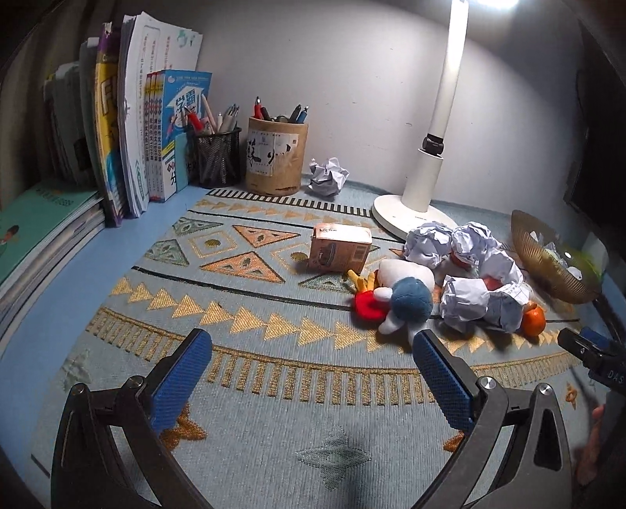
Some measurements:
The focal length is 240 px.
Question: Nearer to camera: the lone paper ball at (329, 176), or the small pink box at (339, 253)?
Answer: the small pink box

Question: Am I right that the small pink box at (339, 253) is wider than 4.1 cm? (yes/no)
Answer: yes

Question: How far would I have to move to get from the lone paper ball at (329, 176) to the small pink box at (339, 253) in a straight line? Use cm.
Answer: 18.0 cm

